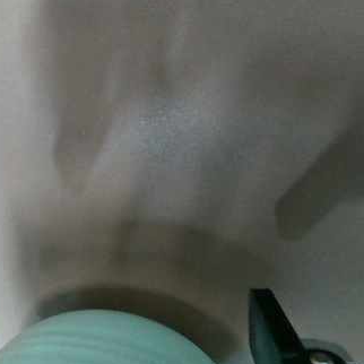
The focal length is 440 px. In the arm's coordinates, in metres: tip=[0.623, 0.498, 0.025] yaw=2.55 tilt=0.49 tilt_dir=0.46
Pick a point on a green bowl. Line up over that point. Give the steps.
Green bowl: at (92, 351)
Where the gripper would land: (140, 247)
Offset right in the image ≈ -0.008 m
Offset up in the image ≈ -0.015 m
Image right, in the arm's axes = (cos(yaw), sin(yaw)) = (cos(2.55), sin(2.55)) = (-0.830, 0.558)
Image up, in the arm's axes = (-sin(yaw), cos(yaw)) = (-0.558, -0.830)
Move = offset right × image right + offset up × image up = -0.008 × (-0.830, 0.558) + (-0.015) × (-0.558, -0.830) = (0.015, 0.008) m
New position = tip + move = (0.623, 0.498) + (0.015, 0.008) = (0.638, 0.506) m
Length of the move = √(0.015² + 0.008²) = 0.017 m
Lined up before the move (within 0.02 m)? 0.017 < 0.02, so yes
